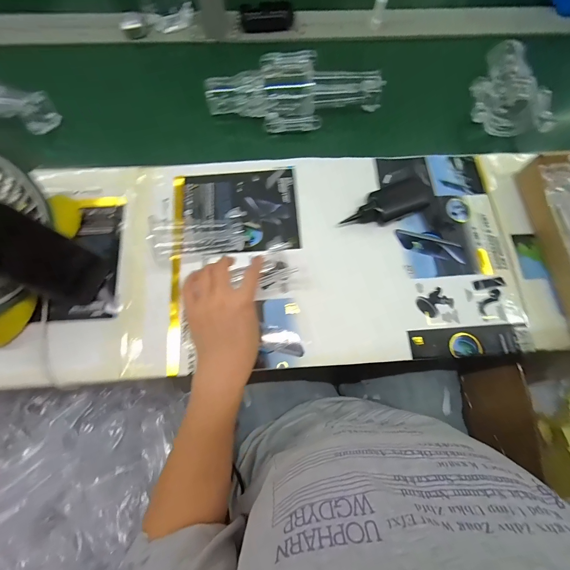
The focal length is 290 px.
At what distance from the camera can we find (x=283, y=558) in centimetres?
20.5

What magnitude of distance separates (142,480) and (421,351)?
44.9 cm

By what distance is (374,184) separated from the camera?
48.3cm

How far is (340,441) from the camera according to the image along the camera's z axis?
295 mm

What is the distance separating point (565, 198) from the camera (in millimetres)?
415

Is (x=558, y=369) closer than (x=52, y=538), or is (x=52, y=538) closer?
(x=52, y=538)

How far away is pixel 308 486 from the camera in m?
0.252

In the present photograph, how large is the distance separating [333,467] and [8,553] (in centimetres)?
46.0

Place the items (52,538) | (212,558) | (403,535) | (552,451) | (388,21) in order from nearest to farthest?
1. (403,535)
2. (212,558)
3. (52,538)
4. (552,451)
5. (388,21)

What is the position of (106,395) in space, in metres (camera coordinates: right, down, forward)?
(-0.295, 0.182, 0.481)

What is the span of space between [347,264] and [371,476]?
0.279 meters

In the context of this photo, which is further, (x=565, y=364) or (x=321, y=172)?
(x=565, y=364)

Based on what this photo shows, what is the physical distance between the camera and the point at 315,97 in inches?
19.86

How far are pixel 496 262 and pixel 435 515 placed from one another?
1.256 feet

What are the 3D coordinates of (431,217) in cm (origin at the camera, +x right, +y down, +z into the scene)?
(23.9, -11.1, 47.5)

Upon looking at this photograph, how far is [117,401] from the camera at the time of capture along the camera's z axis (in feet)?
1.611

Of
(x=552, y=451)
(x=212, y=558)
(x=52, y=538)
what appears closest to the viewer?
(x=212, y=558)

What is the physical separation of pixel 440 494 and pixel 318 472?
0.100 metres

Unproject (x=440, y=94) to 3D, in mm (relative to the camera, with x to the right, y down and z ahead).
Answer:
(342, -419, 642)

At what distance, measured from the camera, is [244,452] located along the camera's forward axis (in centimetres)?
47.3

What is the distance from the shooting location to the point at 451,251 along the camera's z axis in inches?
18.01

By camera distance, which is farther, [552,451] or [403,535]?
[552,451]

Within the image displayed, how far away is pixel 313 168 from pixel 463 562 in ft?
1.588
